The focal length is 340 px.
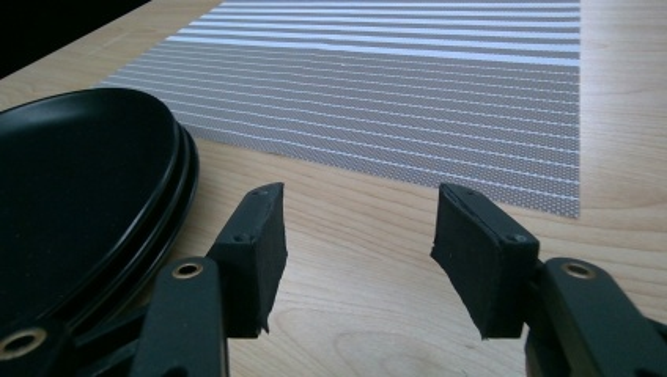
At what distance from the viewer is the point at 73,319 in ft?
0.430

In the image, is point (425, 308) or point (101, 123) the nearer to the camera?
point (425, 308)

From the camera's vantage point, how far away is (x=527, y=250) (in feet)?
0.231

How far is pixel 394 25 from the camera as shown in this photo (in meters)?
0.353

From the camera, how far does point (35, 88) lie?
0.404 meters

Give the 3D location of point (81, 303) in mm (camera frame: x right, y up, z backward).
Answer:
(-99, -45, -134)

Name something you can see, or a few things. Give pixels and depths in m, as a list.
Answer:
- grey-and-white striped placemat (409, 87): 0.270 m

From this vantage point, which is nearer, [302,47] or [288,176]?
[288,176]

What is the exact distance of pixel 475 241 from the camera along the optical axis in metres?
0.080

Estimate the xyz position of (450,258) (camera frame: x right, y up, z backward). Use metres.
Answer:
(0.033, -0.019, -0.094)

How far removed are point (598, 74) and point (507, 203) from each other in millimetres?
148

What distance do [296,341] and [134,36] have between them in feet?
1.617

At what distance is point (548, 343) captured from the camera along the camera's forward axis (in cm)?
6.6

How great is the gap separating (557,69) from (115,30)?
22.29 inches

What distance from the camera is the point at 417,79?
0.907 feet

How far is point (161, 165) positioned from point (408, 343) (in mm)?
146

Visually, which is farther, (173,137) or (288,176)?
(288,176)

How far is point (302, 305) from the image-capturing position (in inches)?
6.34
